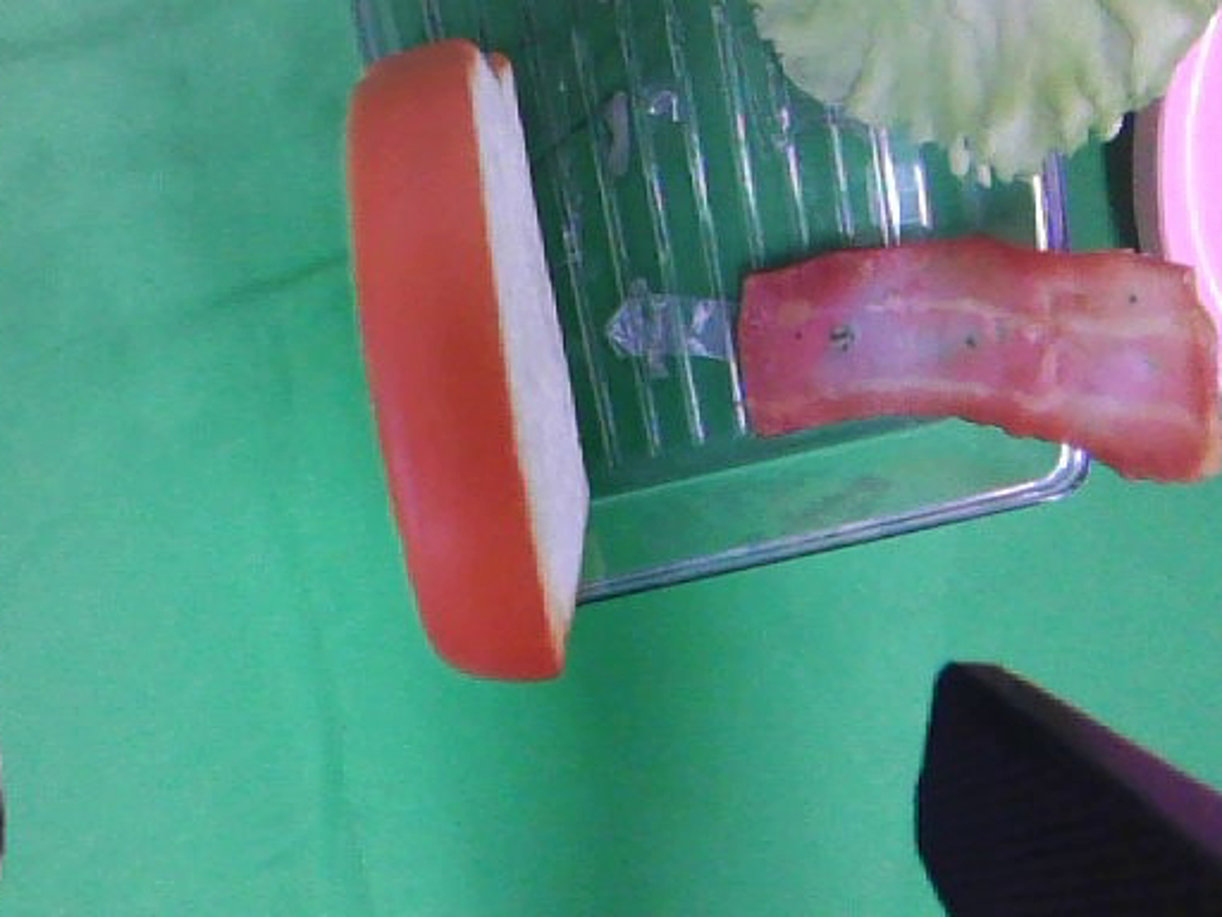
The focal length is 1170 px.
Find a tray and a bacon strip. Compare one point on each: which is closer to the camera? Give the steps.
Tray: pixel (686, 168), depth: about 28.6 cm
Bacon strip: pixel (1084, 352), depth: about 23.8 cm
Comparison: 23.8 < 28.6
Closer: bacon strip
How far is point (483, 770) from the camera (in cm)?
32.1
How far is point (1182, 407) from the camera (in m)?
0.217
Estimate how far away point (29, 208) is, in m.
0.284
